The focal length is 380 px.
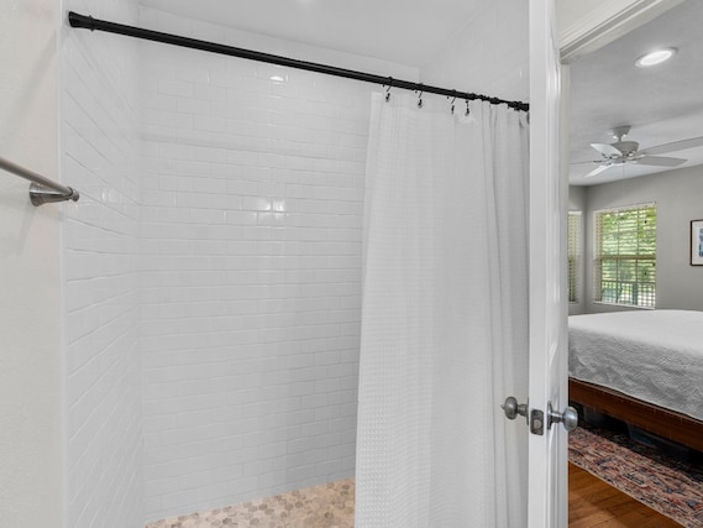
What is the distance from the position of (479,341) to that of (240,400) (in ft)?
4.32

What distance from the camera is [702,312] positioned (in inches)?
168

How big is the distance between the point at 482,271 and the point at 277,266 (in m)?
1.13

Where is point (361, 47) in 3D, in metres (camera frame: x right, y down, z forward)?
(0.06, -1.25, 2.20)

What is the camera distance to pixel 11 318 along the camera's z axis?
0.64 meters

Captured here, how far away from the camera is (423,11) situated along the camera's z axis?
1.87m

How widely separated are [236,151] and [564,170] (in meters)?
1.56

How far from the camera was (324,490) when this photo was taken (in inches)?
84.8

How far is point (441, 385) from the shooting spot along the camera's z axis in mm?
1484

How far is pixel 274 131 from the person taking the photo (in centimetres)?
211

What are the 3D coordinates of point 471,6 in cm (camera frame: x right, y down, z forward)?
(58, -124, 184)

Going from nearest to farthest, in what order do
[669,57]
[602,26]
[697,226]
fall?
1. [602,26]
2. [669,57]
3. [697,226]

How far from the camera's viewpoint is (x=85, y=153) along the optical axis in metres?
1.10

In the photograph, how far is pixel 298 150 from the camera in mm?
2160

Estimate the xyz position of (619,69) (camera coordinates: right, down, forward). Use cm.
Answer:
(182, -132, 257)

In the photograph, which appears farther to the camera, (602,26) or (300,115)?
(300,115)

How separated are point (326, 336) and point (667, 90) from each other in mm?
3135

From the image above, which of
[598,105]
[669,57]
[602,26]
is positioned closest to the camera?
[602,26]

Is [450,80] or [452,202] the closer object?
[452,202]

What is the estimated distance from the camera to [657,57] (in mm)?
2365

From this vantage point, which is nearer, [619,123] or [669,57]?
[669,57]

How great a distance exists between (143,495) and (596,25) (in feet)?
8.87

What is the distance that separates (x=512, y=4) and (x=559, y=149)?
0.82 meters
